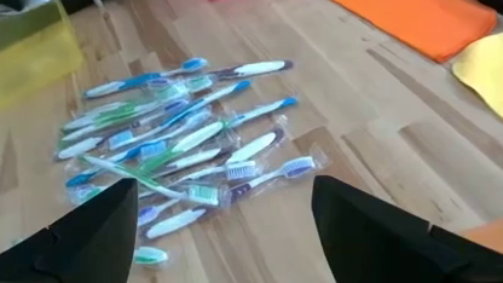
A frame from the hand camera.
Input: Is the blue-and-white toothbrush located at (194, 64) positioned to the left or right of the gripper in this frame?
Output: Left.
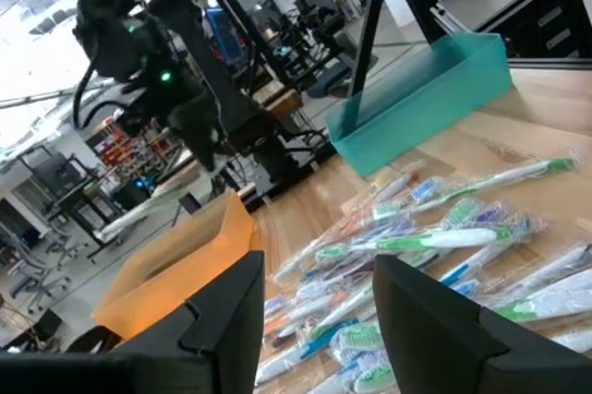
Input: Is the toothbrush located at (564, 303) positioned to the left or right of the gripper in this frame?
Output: Right.
